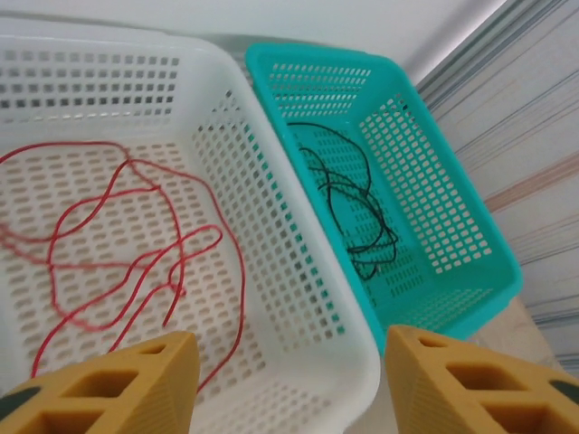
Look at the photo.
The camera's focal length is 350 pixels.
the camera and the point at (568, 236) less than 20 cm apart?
No
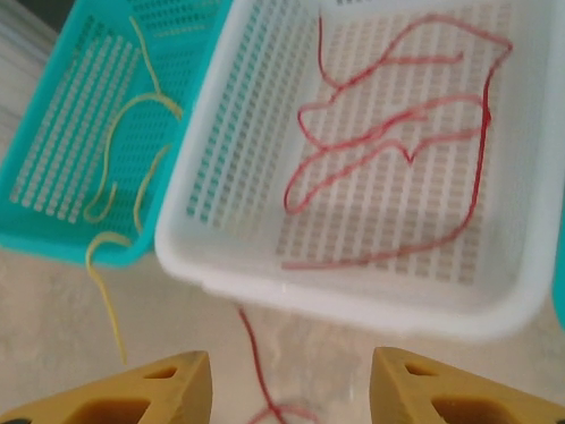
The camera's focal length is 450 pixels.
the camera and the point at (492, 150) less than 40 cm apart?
Yes
